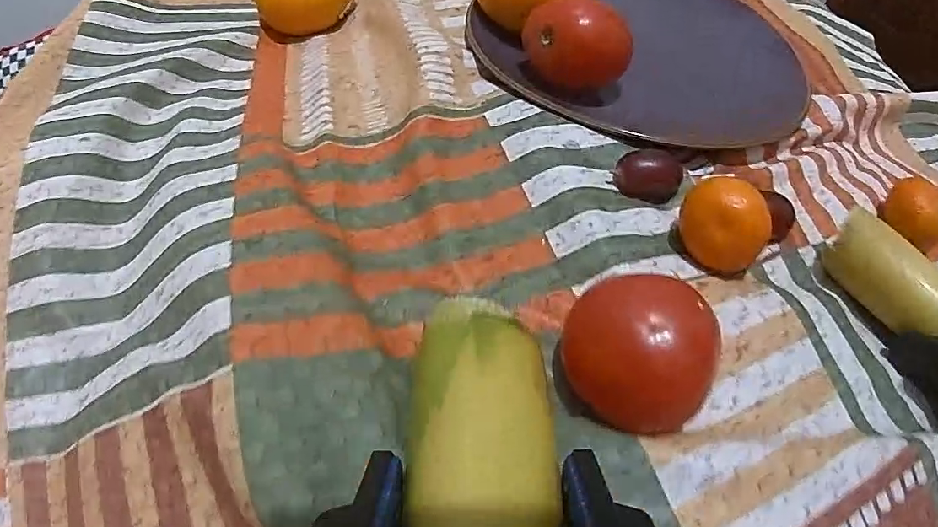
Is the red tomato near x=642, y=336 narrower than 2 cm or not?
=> no
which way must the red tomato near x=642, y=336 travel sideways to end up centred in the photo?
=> left
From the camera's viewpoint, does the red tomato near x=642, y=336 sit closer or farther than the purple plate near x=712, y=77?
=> closer
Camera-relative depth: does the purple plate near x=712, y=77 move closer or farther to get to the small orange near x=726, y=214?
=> closer
